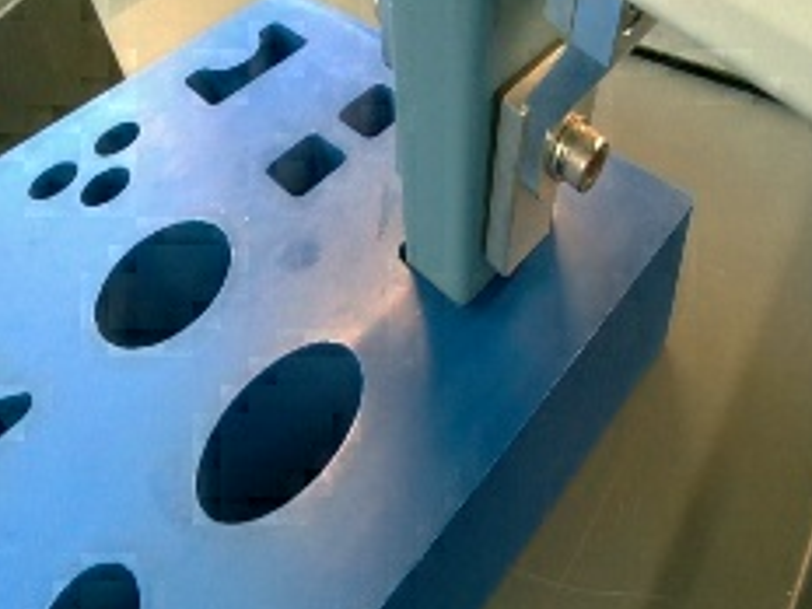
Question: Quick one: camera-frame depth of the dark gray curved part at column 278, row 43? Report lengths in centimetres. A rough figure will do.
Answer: 25 centimetres

